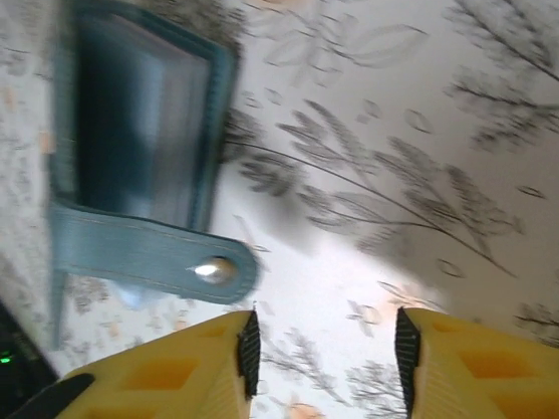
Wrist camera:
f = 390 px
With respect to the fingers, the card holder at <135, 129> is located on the left.
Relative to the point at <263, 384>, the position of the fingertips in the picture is higher.
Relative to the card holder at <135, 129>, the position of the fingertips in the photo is lower.
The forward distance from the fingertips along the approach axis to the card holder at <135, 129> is 2 inches.
